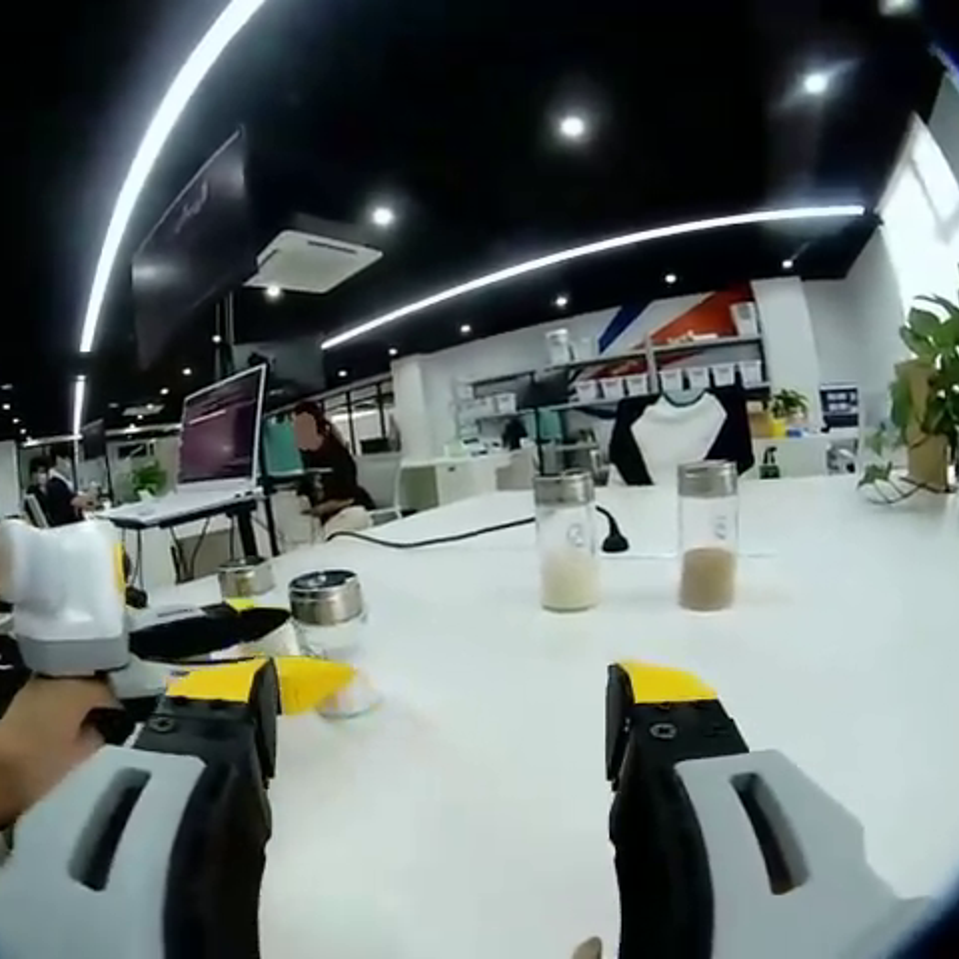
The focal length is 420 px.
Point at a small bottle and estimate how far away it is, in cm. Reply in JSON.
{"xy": [562, 498], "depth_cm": 34.7}
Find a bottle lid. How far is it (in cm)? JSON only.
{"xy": [714, 478], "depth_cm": 28.6}
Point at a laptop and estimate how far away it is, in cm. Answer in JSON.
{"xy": [220, 420], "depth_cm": 81.6}
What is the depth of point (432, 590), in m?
0.473
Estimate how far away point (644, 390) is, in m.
4.562
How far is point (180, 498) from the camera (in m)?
0.744
